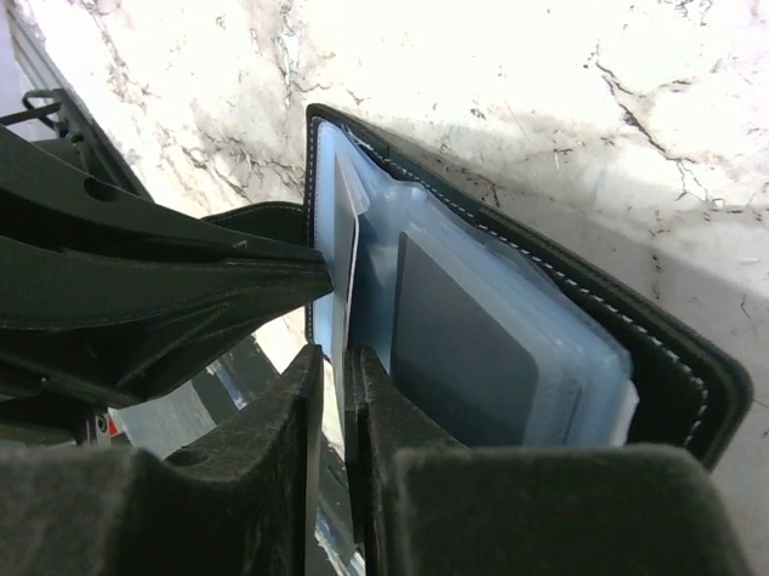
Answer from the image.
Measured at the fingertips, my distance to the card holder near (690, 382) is 8.6 cm.
